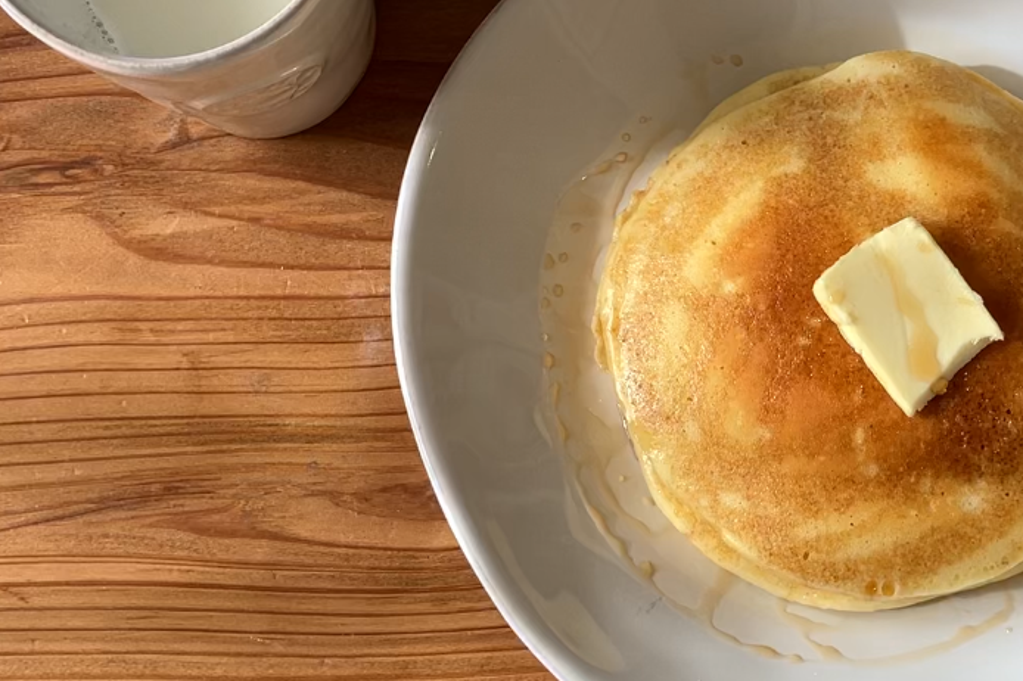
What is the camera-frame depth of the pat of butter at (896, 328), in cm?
56.0
